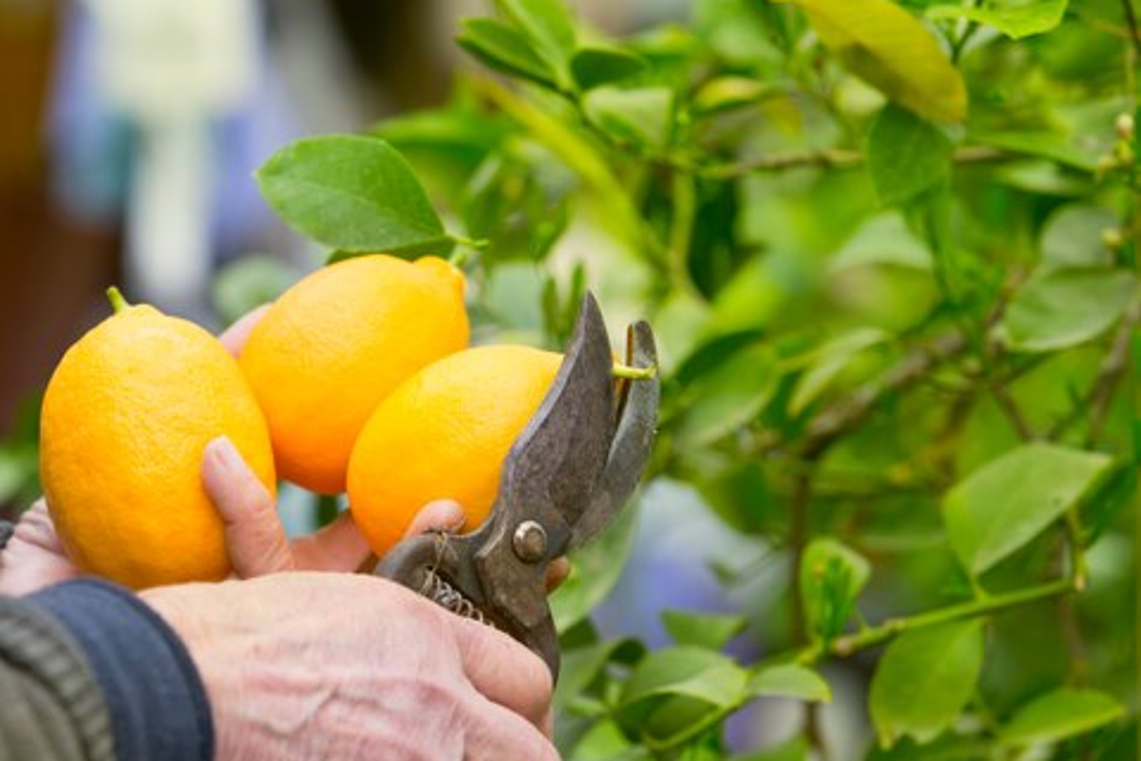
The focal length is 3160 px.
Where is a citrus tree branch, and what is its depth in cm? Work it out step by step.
Location: (949, 614)
Edges: (830, 648), (1073, 583)
Size in pixels = √((1073 - 830)² + (648 - 583)²) = 252 px
Actual size ≈ 8.1 cm
Distance from the camera = focal length · actual size / size in pixels = 3160 · 8.1 / 252 = 101.6 cm
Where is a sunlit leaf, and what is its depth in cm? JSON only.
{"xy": [887, 51], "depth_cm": 97.7}
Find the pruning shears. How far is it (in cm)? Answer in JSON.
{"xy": [521, 526], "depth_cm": 90.0}
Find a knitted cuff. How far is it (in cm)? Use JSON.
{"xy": [79, 705], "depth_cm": 82.3}
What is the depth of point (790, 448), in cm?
113.9
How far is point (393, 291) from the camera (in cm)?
93.3
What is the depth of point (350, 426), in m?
0.93
